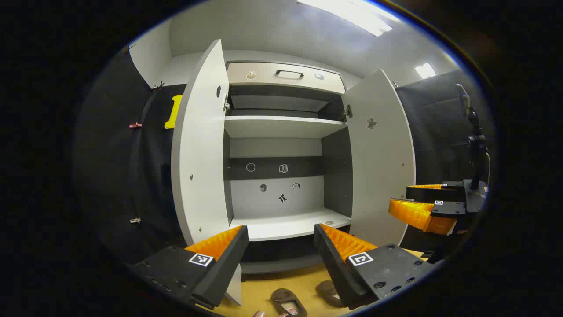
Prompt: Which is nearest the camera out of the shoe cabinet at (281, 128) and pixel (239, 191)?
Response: The shoe cabinet at (281, 128).

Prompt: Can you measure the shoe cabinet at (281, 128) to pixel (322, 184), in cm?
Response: Approx. 42.0cm.

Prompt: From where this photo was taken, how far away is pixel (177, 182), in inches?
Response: Approx. 5.5in.

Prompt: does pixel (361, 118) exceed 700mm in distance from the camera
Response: Nope.

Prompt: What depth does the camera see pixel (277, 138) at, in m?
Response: Approx. 0.716m.

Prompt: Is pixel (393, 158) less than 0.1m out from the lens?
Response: Nope.

